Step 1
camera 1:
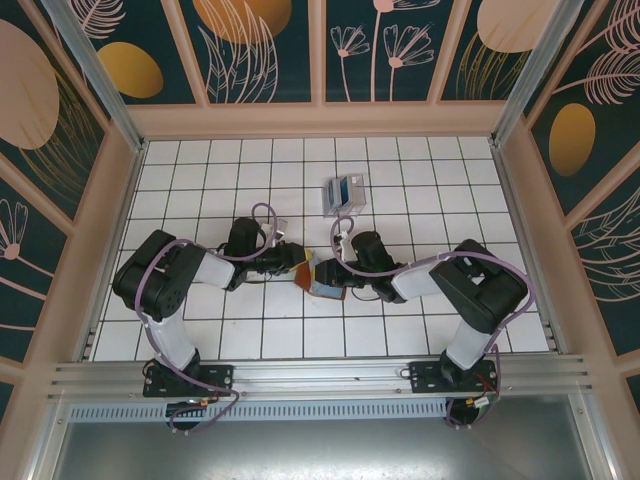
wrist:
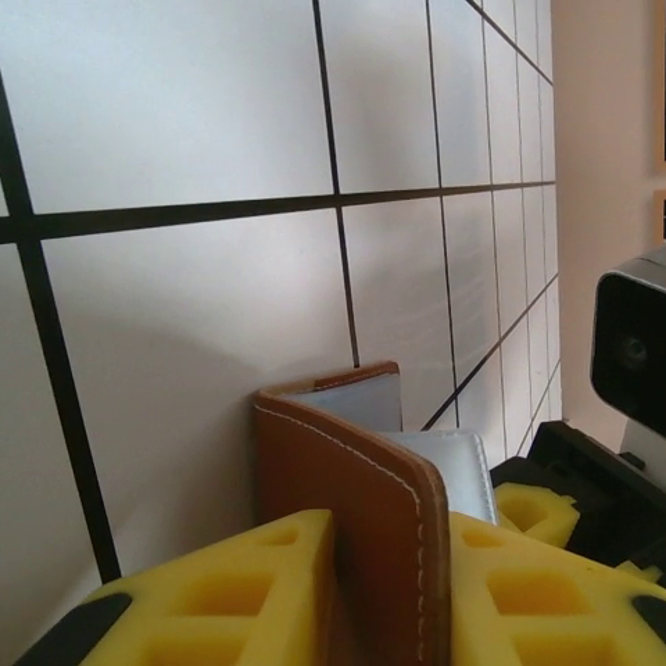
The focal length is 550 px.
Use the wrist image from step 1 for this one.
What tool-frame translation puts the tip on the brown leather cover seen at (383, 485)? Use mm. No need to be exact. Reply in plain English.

The move that takes the tool tip to the brown leather cover seen at (383, 485), in its own frame, is 0 millimetres to the right, 18 millimetres up and 8 millimetres back.

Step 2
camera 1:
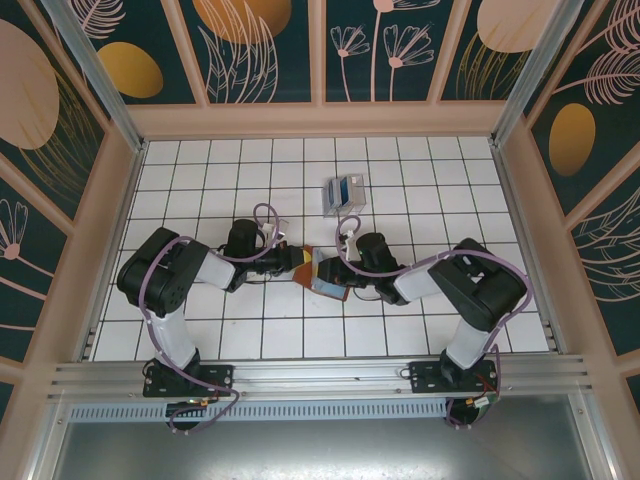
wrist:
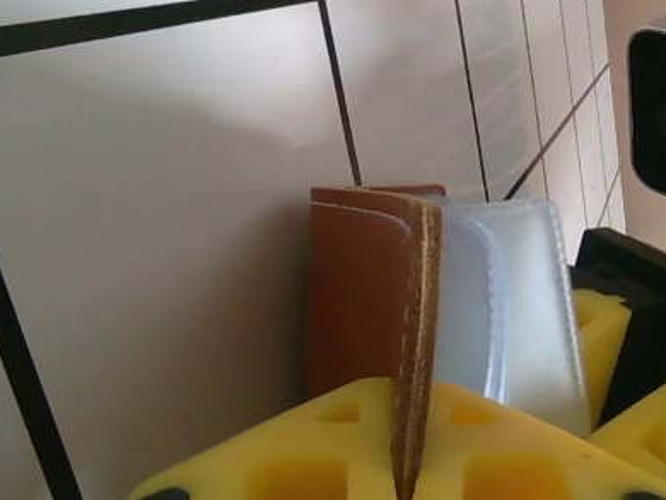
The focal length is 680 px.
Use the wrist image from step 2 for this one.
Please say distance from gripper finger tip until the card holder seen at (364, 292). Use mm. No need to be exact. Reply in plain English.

The separation between the fingertips and the card holder seen at (364, 292) measures 28 millimetres.

